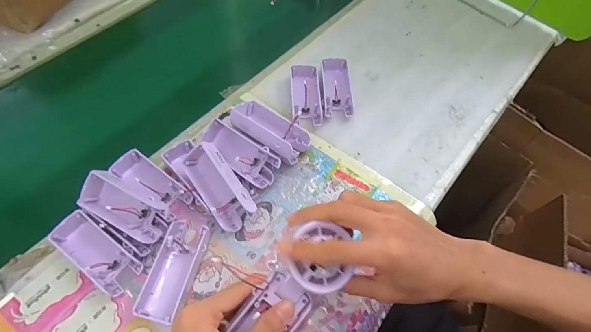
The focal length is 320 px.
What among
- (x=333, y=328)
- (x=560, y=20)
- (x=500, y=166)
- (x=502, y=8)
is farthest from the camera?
(x=560, y=20)

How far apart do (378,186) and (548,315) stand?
8.81 inches

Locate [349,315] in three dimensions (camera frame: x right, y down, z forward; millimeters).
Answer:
(61, 168, 366)

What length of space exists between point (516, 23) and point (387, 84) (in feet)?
1.031

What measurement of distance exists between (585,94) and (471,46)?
1.894 ft

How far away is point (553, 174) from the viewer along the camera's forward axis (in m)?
0.702

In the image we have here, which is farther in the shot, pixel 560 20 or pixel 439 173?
pixel 560 20

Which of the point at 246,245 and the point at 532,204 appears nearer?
the point at 246,245

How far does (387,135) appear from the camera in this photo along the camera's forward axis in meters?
0.489

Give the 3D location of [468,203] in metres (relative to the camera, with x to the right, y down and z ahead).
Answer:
(0.463, 0.101, 0.872)

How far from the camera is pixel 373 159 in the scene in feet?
1.527

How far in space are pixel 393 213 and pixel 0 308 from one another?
0.423 metres

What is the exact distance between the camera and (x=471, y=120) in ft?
1.662

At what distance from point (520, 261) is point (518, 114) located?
1.807 feet

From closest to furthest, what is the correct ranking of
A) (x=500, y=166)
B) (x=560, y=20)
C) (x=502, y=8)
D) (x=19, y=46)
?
(x=19, y=46) < (x=502, y=8) < (x=500, y=166) < (x=560, y=20)

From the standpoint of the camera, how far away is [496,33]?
607mm

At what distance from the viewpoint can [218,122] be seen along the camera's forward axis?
42.7cm

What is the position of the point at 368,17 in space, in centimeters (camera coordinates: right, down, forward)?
(13.8, -28.3, 61.8)

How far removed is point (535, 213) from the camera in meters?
0.663

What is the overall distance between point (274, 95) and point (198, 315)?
0.359 m

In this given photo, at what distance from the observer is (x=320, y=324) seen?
1.183ft

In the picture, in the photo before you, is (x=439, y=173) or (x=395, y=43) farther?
(x=395, y=43)

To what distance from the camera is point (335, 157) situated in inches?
18.23
